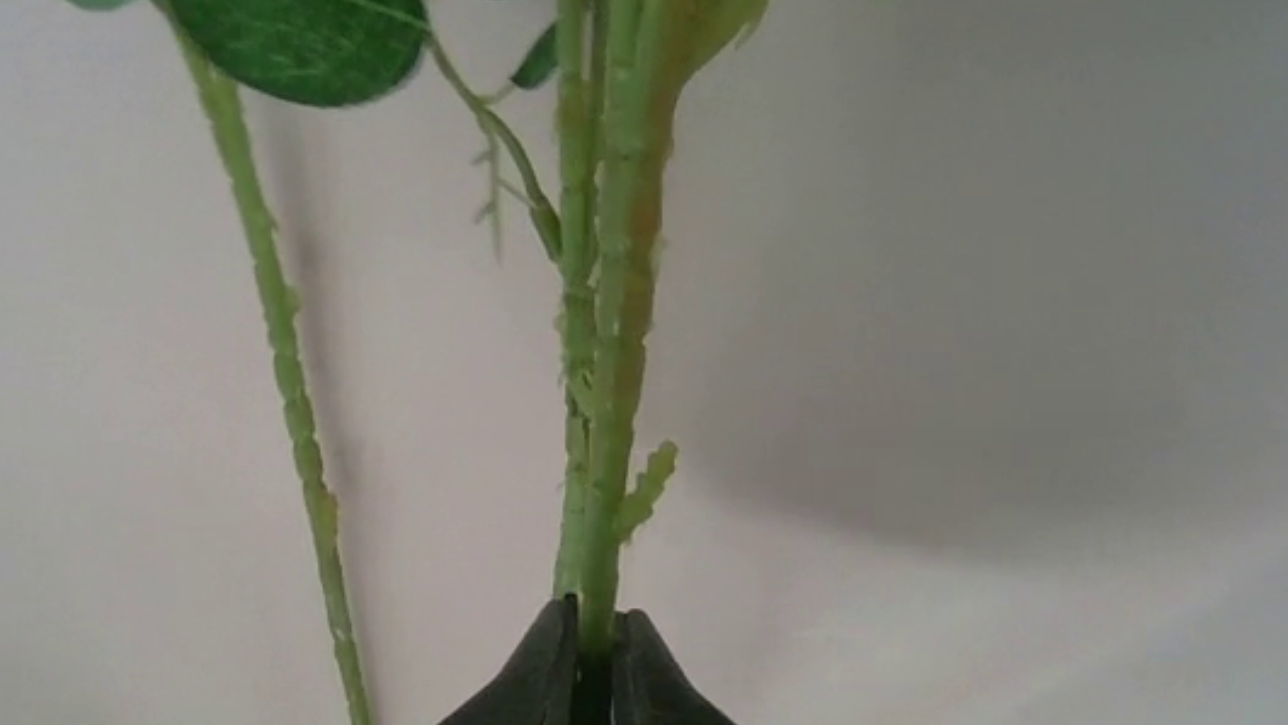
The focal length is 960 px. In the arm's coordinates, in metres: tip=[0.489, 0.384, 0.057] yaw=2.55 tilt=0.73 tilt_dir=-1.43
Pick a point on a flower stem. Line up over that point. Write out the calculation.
Flower stem: pixel (316, 493)
Where the gripper would land: (682, 563)
Gap right in the picture ≈ -0.084 m
Gap up in the picture ≈ 0.000 m
Picture right, in the arm's axes = (cos(yaw), sin(yaw)) = (cos(2.55), sin(2.55)) = (-0.830, 0.558)
Picture up, in the arm's axes = (-sin(yaw), cos(yaw)) = (-0.558, -0.830)
Move = gap right × picture right + gap up × picture up = -0.084 × (-0.830, 0.558) + 0.000 × (-0.558, -0.830) = (0.070, -0.047) m
New position = tip + move = (0.489, 0.384) + (0.070, -0.047) = (0.559, 0.337) m
Distance to move = √(0.070² + (-0.047)²) = 0.084 m
Lined up before moving (within 0.02 m)? 0.084 ≥ 0.02, so no
